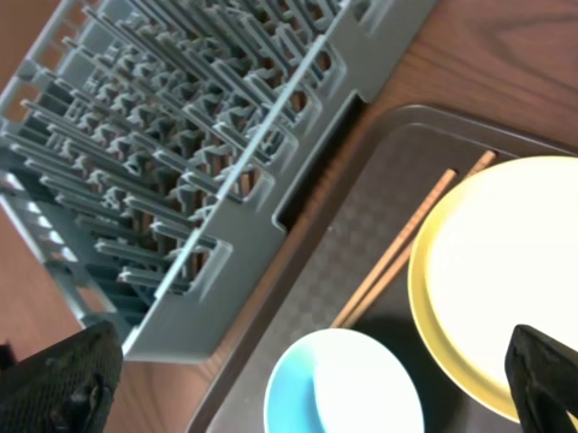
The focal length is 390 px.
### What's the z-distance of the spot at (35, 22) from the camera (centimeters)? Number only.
70

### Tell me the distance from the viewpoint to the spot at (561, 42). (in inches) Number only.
12

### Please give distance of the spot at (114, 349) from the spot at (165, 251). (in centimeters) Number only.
37

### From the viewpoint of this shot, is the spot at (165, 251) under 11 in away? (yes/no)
No.

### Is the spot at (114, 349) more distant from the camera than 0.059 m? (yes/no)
Yes.

